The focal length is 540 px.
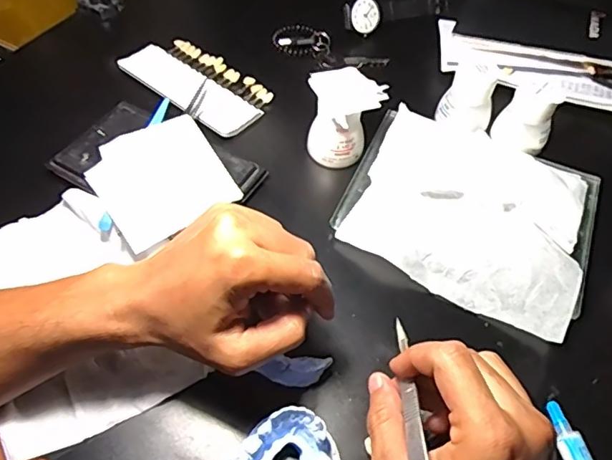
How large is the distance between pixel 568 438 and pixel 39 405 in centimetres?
33.8

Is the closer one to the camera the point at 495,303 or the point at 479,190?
the point at 495,303

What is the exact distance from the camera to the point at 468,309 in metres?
0.402

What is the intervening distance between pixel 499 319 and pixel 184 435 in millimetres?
236

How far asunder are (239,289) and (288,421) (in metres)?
0.096

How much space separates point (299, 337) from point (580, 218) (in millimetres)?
275

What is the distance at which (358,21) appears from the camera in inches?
22.88

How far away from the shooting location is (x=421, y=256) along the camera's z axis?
1.365 ft

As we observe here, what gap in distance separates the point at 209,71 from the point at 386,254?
0.282 metres

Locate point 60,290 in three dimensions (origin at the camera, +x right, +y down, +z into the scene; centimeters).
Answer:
(-14.6, 3.6, 32.3)

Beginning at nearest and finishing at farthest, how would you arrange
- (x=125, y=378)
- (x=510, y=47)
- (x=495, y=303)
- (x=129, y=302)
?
(x=129, y=302) → (x=125, y=378) → (x=495, y=303) → (x=510, y=47)

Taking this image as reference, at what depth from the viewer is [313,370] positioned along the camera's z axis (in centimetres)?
35.4

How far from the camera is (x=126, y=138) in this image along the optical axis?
1.496ft

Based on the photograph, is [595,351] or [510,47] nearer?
[595,351]

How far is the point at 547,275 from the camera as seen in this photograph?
1.296ft

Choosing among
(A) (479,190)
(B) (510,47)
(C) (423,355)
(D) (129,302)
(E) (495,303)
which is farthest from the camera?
(B) (510,47)

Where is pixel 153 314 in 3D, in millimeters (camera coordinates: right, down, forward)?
(-87, 48, 308)

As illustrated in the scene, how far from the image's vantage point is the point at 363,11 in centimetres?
57.9

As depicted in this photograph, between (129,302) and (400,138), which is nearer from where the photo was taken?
(129,302)

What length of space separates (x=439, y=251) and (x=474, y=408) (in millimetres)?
184

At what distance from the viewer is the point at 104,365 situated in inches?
14.17

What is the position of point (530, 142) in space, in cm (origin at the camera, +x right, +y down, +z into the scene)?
(20.3, -7.9, 48.2)

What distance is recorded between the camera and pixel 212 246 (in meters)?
0.291
